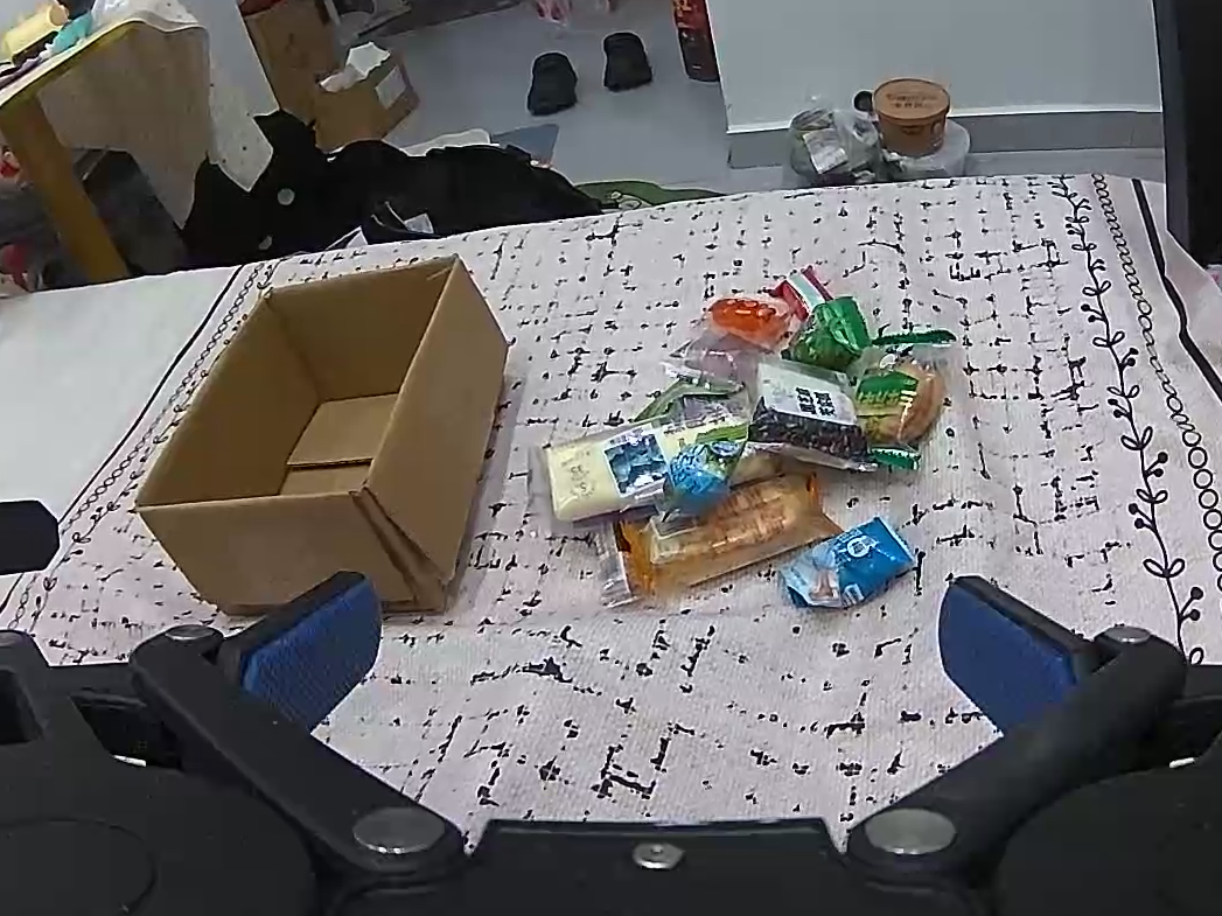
Q1. How long is the blue packet at its longest point?
A1. 2.4in

Q2. Identify the one closer to the camera: the patterned cloth or the empty open cardboard box.
A2. The patterned cloth

Q3. Find the depth of the orange bar.
A3. 16.4in

